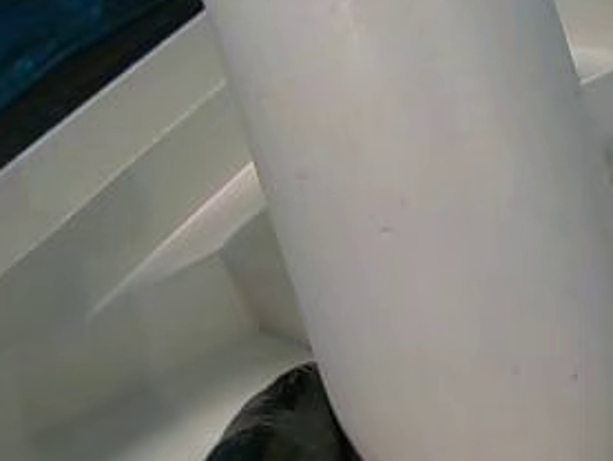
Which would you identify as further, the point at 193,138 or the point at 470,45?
the point at 193,138

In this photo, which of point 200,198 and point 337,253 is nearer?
point 337,253

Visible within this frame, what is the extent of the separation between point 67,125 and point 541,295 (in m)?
0.272

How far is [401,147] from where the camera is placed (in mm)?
76

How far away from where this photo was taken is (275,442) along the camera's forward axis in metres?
0.076

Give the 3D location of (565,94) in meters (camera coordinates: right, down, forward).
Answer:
(0.024, -0.013, 0.081)

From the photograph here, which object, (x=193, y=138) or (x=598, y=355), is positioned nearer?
(x=598, y=355)

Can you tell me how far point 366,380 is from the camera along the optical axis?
0.080 m

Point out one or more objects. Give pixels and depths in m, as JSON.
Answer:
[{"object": "leg", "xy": [412, 196], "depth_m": 0.076}]

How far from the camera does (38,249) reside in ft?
0.979

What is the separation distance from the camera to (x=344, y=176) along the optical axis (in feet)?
0.257

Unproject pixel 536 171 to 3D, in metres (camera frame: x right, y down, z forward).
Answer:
(0.020, -0.005, 0.077)

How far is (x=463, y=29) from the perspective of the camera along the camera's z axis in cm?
7.6

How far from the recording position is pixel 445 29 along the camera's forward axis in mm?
76

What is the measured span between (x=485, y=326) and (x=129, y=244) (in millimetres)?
247

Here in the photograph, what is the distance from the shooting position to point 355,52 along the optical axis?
77mm

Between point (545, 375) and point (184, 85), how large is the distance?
0.962 feet
